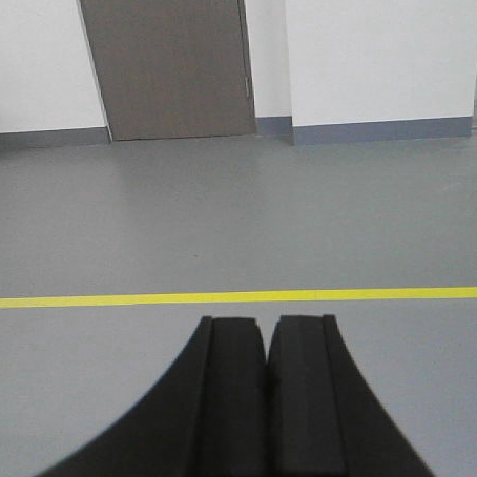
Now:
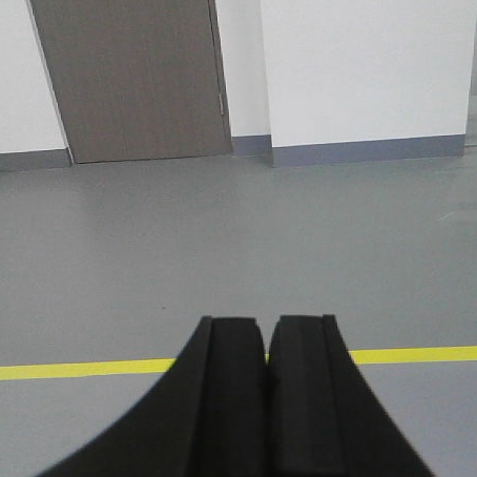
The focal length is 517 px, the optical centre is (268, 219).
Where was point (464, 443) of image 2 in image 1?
[445, 356]
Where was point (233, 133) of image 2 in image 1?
[257, 115]
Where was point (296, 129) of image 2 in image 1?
[315, 110]
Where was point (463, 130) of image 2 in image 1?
[470, 113]
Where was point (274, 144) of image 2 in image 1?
[295, 124]
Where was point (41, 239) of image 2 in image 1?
[86, 202]
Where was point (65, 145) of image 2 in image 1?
[105, 124]
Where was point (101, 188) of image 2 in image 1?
[137, 162]
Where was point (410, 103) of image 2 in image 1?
[421, 87]
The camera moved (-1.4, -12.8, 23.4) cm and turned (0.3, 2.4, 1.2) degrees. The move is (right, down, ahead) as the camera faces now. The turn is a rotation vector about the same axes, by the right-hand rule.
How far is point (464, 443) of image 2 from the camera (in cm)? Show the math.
Same point in image 1: (445, 356)
Lens distortion: small
Without the rotation = (445, 356) rotated by (-0.3, -2.4, -1.2) degrees = (424, 354)
Shift in y = 354 - 443 = -89 px
Pixels from centre = 354 - 219 = 135 px
Depth = (focal length · move down - pixels from centre · move ahead) / shift = (517 · (-12.8) - 135 · 23.4) / (-89) = (-6617.6 - 3159) / (-89) = -9776.6 / (-89) = 109.8 cm
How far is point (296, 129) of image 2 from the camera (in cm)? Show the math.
Same point in image 1: (315, 110)
Lens distortion: small
Without the rotation = (315, 110) rotated by (-0.3, -2.4, -1.2) degrees = (291, 112)
Shift in y = 112 - 129 = -17 px
Pixels from centre = 112 - 219 = -107 px
Depth = (focal length · move down - pixels from centre · move ahead) / shift = (517 · (-12.8) - (-107) · 23.4) / (-17) = (-6617.6 - (-2503.8)) / (-17) = -4113.8 / (-17) = 242.0 cm
